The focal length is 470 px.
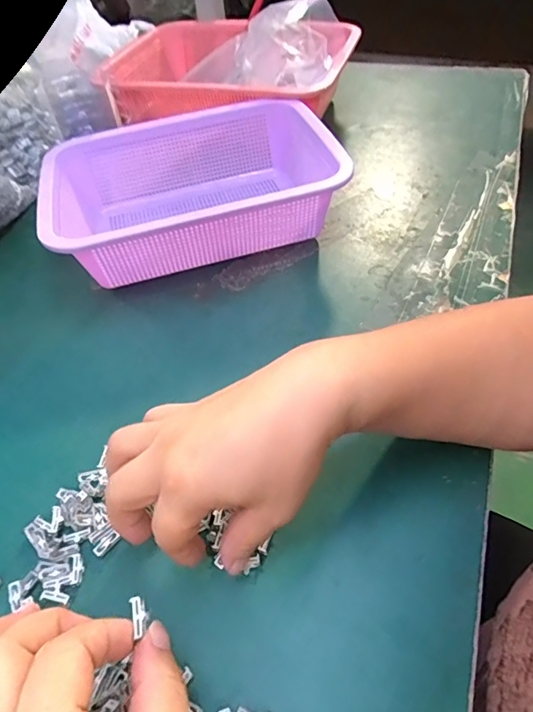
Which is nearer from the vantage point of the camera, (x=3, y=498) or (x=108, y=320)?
(x=3, y=498)

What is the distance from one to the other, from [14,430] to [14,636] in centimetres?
19.5

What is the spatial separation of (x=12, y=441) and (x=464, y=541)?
0.31m

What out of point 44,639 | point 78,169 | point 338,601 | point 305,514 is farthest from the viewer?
point 78,169

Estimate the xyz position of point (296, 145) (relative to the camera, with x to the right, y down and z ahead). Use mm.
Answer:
(31, -213, 471)

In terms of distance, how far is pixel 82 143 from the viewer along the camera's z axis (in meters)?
0.47

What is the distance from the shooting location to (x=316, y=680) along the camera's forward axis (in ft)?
0.74

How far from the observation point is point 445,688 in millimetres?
220

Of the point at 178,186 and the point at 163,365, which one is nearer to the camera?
the point at 163,365

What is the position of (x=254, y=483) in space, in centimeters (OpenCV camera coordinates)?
(-0.5, 5.7, 20.7)

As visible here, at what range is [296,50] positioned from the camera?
52.5 centimetres

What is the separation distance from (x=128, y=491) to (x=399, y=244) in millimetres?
326

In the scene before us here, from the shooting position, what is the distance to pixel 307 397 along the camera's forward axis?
0.681ft

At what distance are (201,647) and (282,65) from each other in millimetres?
560

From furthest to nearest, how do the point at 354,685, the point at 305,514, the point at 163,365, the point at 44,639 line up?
1. the point at 163,365
2. the point at 305,514
3. the point at 354,685
4. the point at 44,639

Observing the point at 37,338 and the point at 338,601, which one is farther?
the point at 37,338

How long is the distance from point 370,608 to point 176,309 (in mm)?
272

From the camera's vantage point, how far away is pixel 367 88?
2.139 feet

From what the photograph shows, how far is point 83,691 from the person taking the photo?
6.36 inches

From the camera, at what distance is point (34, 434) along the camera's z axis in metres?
0.34

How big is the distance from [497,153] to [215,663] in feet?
1.80

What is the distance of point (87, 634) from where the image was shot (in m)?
0.18

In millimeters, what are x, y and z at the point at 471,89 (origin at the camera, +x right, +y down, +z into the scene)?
(268, -349, 610)
